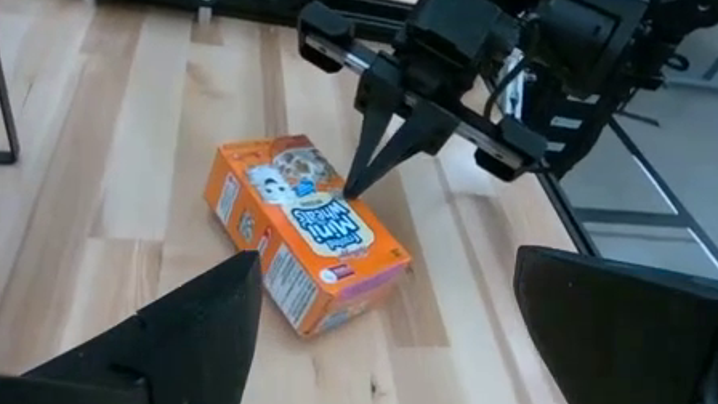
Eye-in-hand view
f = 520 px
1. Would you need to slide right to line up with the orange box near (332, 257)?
no
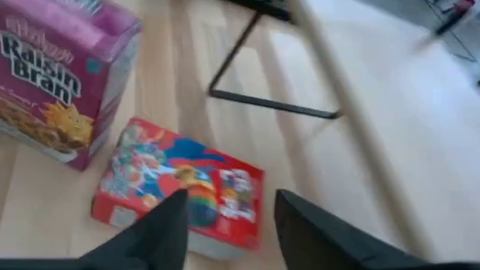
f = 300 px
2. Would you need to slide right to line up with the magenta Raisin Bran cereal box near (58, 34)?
no
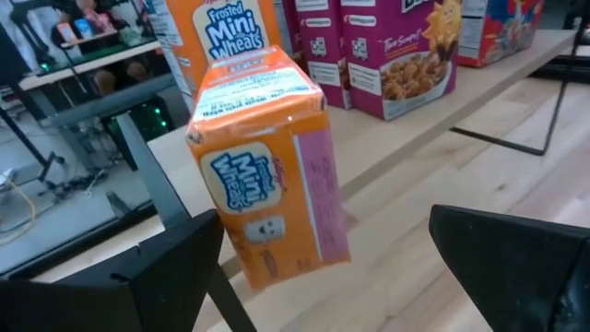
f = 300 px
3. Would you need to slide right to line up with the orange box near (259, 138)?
no
